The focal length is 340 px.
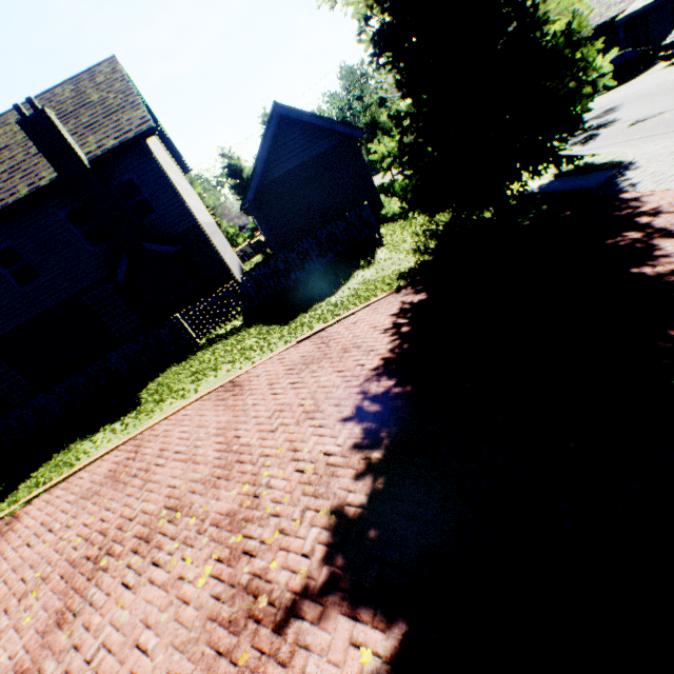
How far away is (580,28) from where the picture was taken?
715 centimetres

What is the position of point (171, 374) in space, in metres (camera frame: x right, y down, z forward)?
(-5.39, 1.21, 10.95)

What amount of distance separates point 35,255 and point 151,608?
14207 mm

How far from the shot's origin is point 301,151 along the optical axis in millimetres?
14086

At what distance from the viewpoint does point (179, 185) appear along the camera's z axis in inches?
579

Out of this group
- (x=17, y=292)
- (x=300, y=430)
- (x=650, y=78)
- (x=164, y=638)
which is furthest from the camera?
(x=650, y=78)

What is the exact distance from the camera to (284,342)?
940 cm

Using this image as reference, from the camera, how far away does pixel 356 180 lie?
1505cm

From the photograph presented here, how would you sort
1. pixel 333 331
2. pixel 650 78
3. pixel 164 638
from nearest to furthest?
pixel 164 638
pixel 333 331
pixel 650 78

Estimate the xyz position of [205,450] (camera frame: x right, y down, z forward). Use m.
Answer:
(-2.47, 2.13, 6.35)

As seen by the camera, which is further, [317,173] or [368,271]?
[317,173]

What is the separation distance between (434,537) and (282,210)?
1395cm

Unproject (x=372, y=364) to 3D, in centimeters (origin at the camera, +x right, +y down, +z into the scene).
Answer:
(68, 54, 650)

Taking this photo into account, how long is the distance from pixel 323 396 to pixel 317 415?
508 mm

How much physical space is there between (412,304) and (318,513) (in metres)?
5.44

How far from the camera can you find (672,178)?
8.80 metres

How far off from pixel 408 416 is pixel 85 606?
4941 millimetres

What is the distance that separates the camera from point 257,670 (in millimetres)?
2938

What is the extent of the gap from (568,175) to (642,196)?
4.39 metres

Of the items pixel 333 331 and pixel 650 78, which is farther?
pixel 650 78

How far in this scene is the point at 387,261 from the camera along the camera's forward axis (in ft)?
38.8

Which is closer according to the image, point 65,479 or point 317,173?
point 65,479

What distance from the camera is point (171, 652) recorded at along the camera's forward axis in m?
3.40
